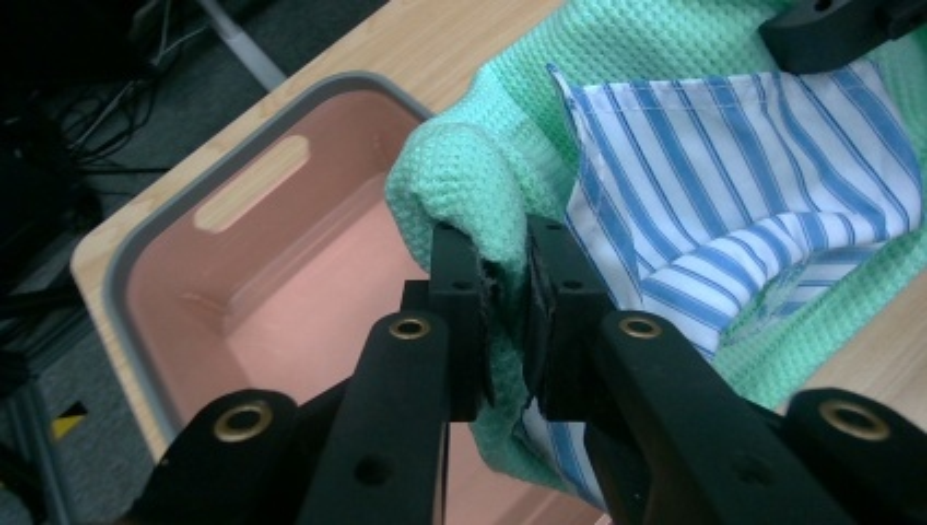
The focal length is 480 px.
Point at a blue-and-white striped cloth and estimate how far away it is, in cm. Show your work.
Pixel: (748, 189)
Endpoints: (735, 78), (740, 312)
Size in the image = √((740 - 735)² + (312 - 78)²) = 234 px
Physical size ≈ 5.7 cm
Distance = focal length × physical size / size in the image = 480 × 5.7 / 234 = 11.7 cm
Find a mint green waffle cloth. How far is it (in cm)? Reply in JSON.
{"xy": [484, 171], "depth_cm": 9.3}
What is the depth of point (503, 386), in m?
0.10
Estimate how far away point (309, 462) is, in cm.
6.2
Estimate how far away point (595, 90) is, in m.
0.13
